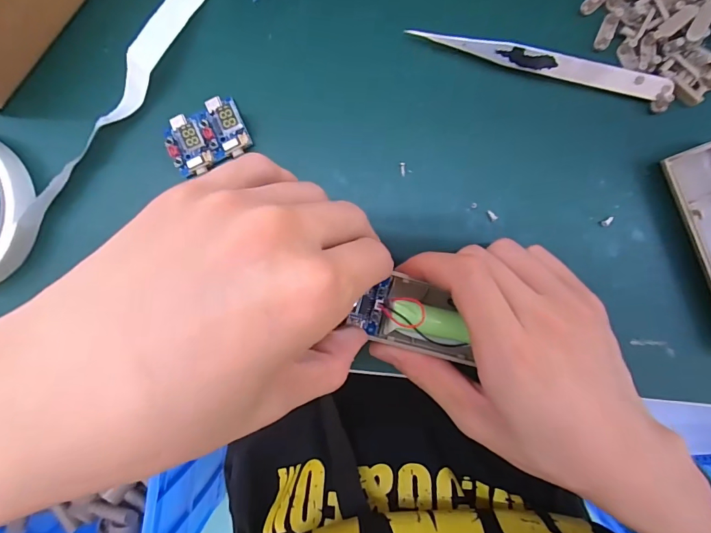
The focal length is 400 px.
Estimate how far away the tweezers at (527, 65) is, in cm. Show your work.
Edge pixels: (404, 31), (672, 92)
Real size across the view ≈ 13.9 cm
Apparent size = √((672 − 404)² + (92 − 31)²) = 275 px
Distance from the camera = focal length × real size / apparent size = 400 × 13.9 / 275 = 20.2 cm
